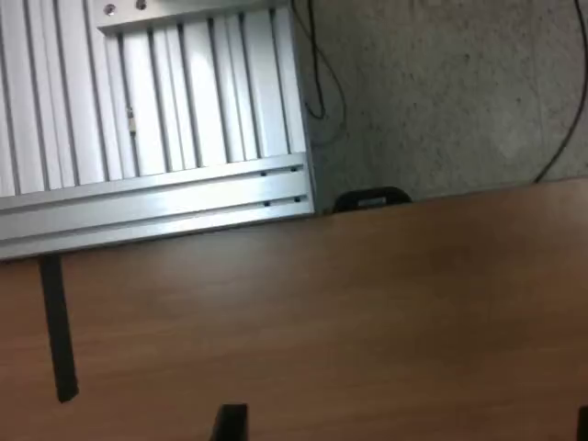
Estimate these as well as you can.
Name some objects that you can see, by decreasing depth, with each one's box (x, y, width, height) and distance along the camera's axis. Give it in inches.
- black cable: [534, 0, 54, 184]; 54.1 in
- black tape strip: [40, 255, 39, 148]; 23.9 in
- silver aluminum profile plate: [0, 153, 313, 107]; 21.6 in

